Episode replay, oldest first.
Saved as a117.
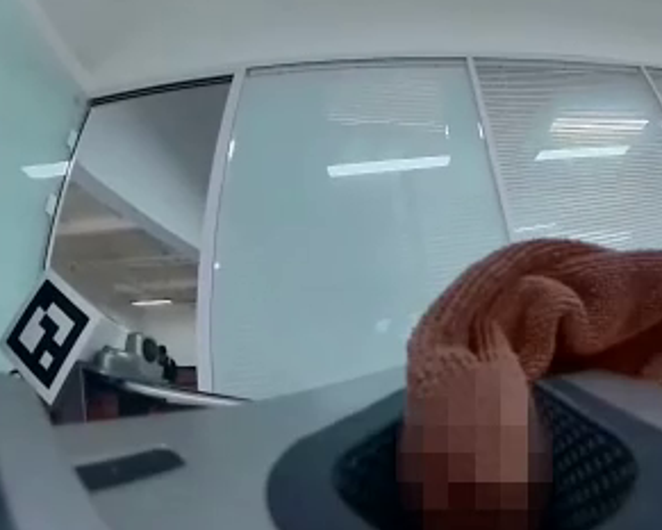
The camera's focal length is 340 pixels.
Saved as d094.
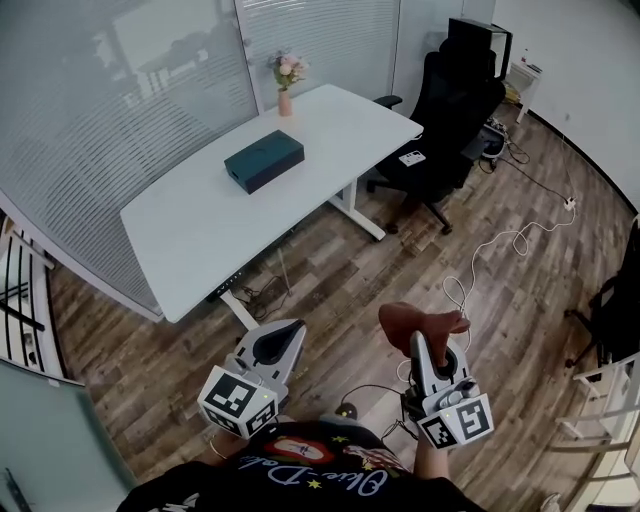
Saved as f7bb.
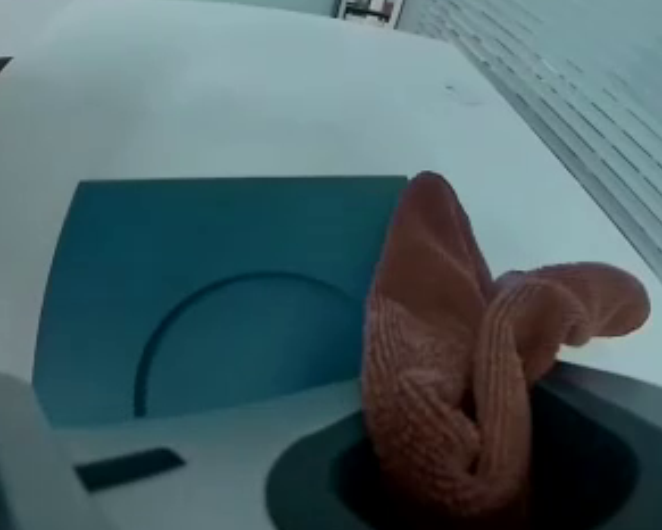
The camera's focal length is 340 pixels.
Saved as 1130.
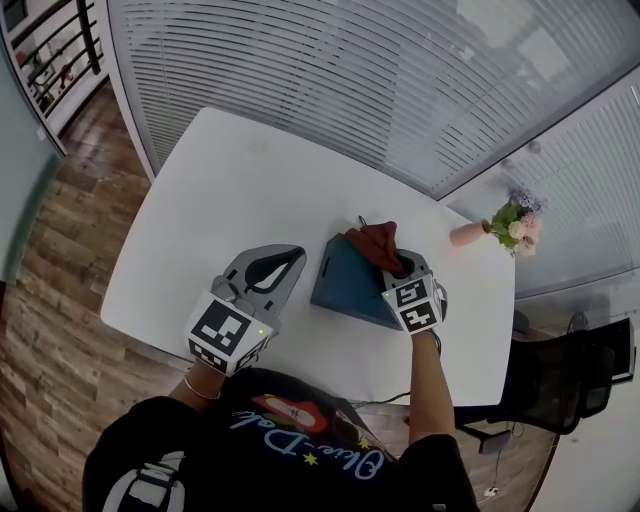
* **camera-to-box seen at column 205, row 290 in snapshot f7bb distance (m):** 0.13
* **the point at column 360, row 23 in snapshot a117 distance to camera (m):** 1.58
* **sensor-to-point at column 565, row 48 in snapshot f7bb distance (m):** 0.30
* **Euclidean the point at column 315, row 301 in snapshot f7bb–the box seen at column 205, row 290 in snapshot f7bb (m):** 0.04
